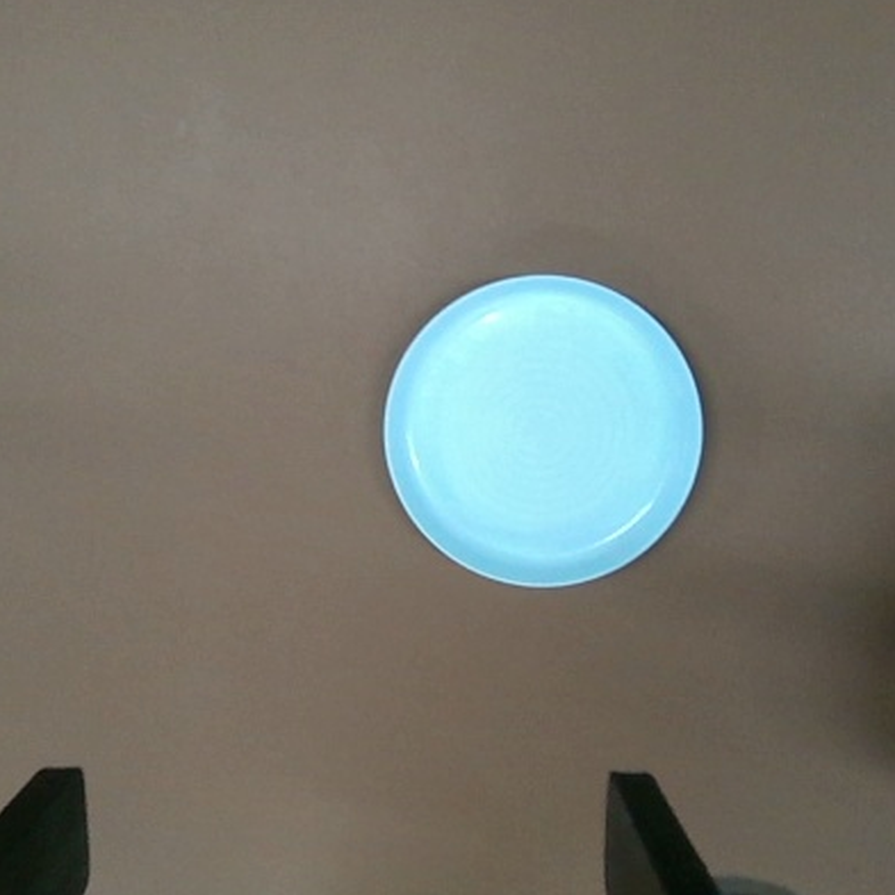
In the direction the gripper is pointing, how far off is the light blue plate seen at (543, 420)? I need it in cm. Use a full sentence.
Only counting the approach direction, the light blue plate seen at (543, 420) is forward of the fingertip plane by 37.5 cm.
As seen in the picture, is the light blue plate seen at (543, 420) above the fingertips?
Yes.
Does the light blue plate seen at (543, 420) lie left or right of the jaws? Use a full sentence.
The lateral correction needed for the light blue plate seen at (543, 420) is to the right.
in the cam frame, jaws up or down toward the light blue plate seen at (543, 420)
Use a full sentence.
Going by the hand-eye camera, the hand must shift toward the light blue plate seen at (543, 420) up.
